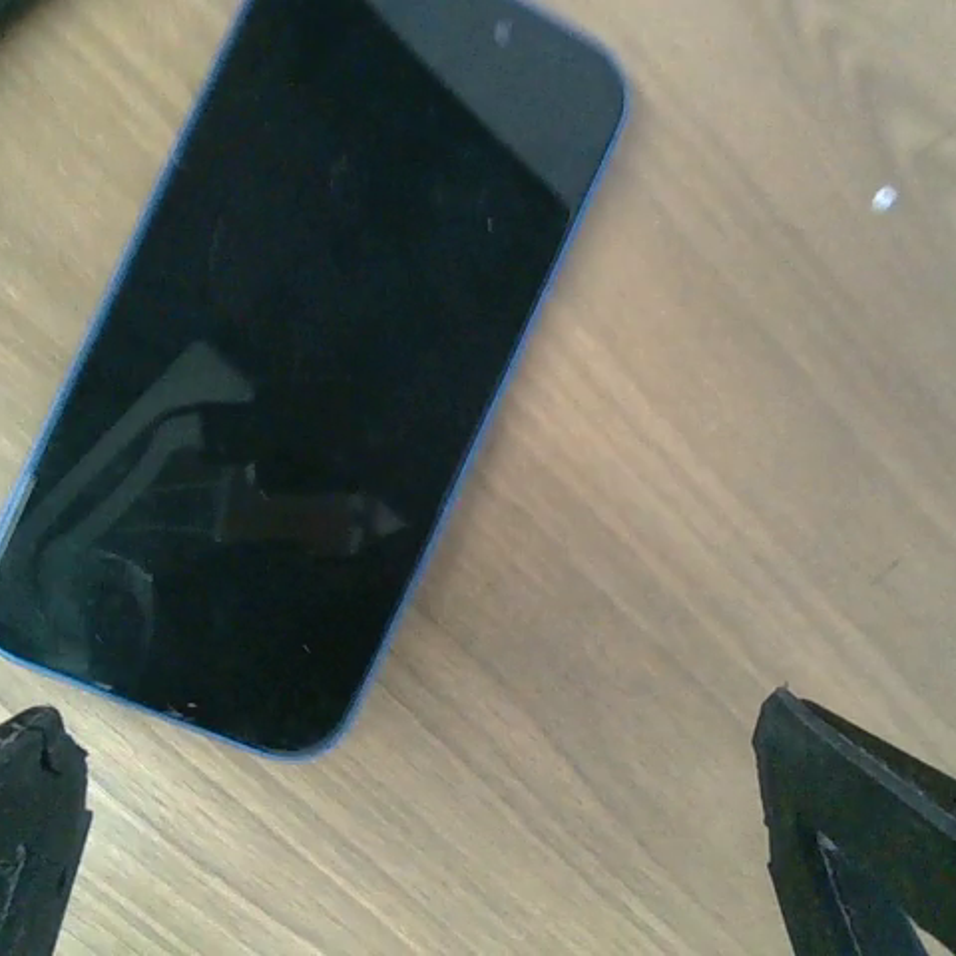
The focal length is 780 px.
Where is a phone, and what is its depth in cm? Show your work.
Position in the image: (236, 492)
Edges: (121, 263), (481, 429)
Span in pixels = sqrt((481 - 121)^2 + (429 - 263)^2) = 396 px
True span ≈ 7.2 cm
Distance = focal length * true span / span in pixels = 780 * 7.2 / 396 = 14.2 cm
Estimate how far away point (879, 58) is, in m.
0.17
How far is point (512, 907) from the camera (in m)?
0.16
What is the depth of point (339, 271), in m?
0.14
